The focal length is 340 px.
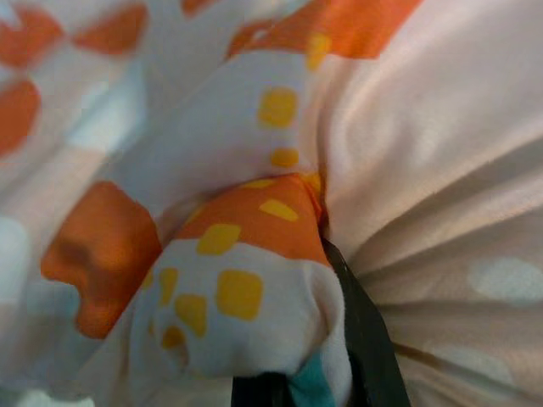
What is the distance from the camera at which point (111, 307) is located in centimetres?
8.7

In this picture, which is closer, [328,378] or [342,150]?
[328,378]

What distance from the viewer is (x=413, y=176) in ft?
0.258

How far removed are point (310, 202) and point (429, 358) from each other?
0.042m

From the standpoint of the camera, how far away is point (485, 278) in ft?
0.233

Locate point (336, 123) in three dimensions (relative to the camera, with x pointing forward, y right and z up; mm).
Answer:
(81, 15, 18)

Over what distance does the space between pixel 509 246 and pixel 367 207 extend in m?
0.030

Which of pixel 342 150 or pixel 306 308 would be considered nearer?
pixel 306 308

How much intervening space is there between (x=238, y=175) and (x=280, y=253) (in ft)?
0.099

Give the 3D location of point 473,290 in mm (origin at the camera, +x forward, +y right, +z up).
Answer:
(72, 42, -19)

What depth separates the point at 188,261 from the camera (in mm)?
66

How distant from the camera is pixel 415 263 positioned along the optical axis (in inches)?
3.16

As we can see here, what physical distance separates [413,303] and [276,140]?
1.95 inches

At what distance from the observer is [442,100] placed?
0.251 ft

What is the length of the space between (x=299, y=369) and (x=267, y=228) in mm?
25

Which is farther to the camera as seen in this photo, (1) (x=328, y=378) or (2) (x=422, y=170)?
(2) (x=422, y=170)

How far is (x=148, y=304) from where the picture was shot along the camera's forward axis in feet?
0.227

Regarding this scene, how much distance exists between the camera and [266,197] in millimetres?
75

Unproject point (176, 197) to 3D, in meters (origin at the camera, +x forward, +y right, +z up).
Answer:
(0.089, -0.025, 0.001)

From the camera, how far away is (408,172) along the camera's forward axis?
0.260 feet
